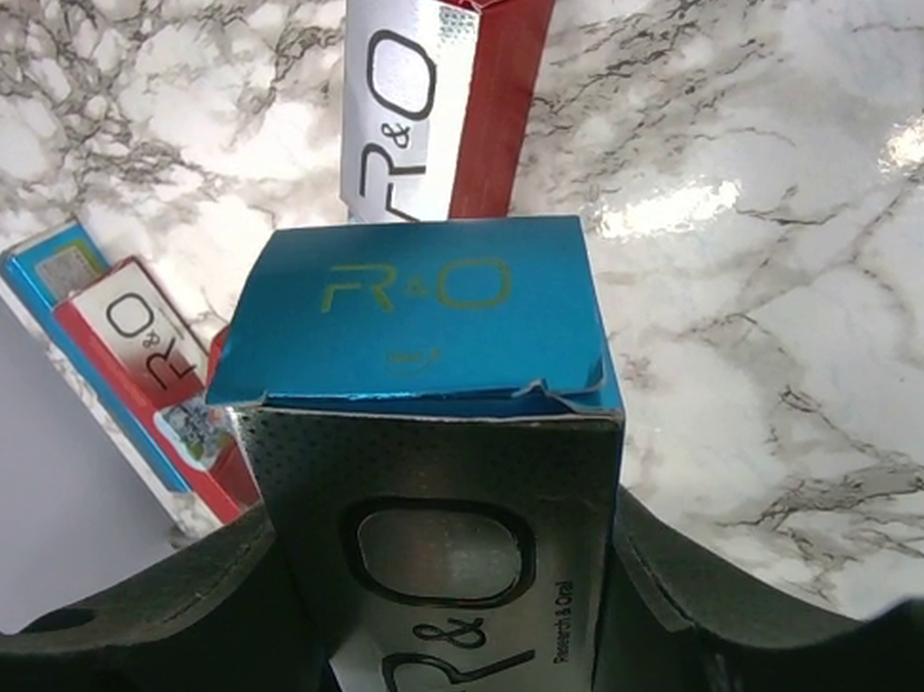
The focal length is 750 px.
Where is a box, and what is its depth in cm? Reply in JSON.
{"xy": [415, 381], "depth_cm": 8.4}
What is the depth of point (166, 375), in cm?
46.2
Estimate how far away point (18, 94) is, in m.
0.425
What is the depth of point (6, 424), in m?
0.652
